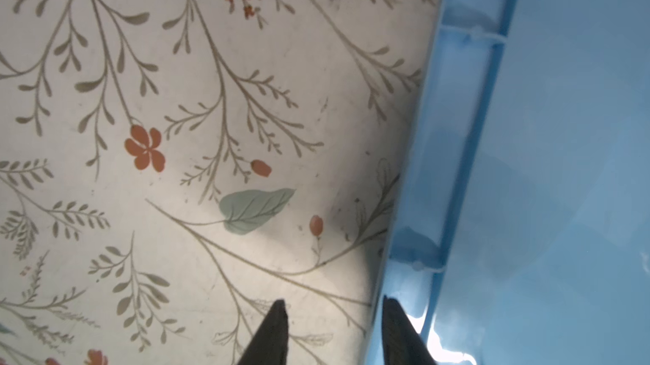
Question: how much do i slide the jaws over and up or down so they're lined up on the blue lid at pixel (560, 265)
In mm, please.
Answer: Right 85 mm / up 6 mm

Question: Determine the axial distance between the fingertips and the blue lid at pixel (560, 265). In mm, please.
Answer: 14 mm

